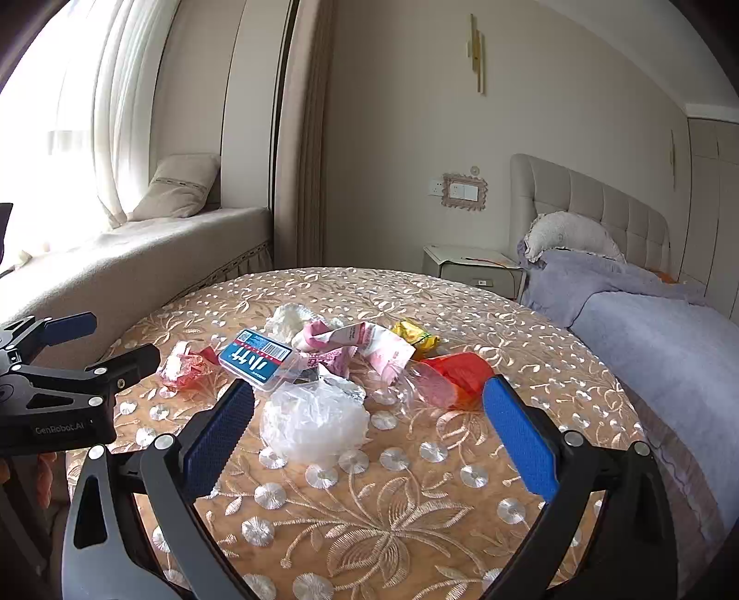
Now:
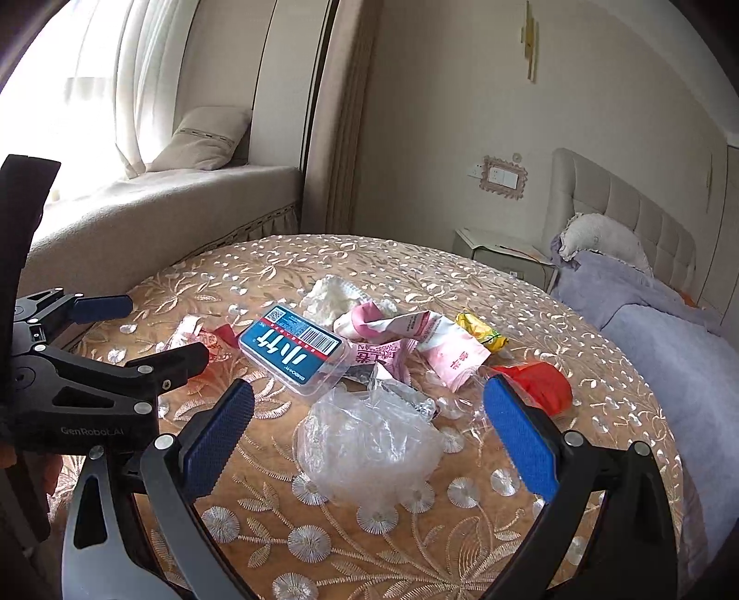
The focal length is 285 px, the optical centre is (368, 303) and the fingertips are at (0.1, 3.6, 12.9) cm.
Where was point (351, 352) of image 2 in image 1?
[302, 359]
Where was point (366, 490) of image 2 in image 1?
[310, 454]
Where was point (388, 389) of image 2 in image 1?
[329, 382]
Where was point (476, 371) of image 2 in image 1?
[405, 365]
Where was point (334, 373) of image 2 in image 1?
[288, 375]
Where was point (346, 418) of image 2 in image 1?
[295, 403]
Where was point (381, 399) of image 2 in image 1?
[319, 387]
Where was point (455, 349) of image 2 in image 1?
[389, 350]
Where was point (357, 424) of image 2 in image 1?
[300, 406]
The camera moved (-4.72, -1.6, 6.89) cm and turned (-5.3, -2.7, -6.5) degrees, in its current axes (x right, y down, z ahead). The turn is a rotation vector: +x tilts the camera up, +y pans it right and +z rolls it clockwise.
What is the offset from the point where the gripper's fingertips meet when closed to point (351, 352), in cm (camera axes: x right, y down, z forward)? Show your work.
In image 1: (302, 359)
Lens distortion: too large to triangulate
Depth ≈ 22.4 cm
Right of the camera = (x − centre x) × depth / focal length = (351 − 368) × 22.4 / 285 = -1.3 cm
Down from the camera = (y − centre y) × depth / focal length = (352 − 303) × 22.4 / 285 = 3.9 cm
From the fingertips = (right, down, depth) − fingertips = (-1.3, 3.9, 22.4) − (0.1, 3.6, 12.9) = (-1.4, 0.3, 9.5) cm
Would the fingertips close on that exact spot? no
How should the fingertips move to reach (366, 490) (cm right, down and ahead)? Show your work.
In image 1: (310, 454)
Lens distortion: too large to triangulate
Depth ≈ 12.7 cm
Right of the camera ≈ -0.1 cm
Down from the camera ≈ 9.9 cm
From the fingertips = (right, down, depth) − fingertips = (-0.1, 9.9, 12.7) − (0.1, 3.6, 12.9) = (-0.2, 6.3, -0.2) cm
Would the fingertips close on that exact spot? no
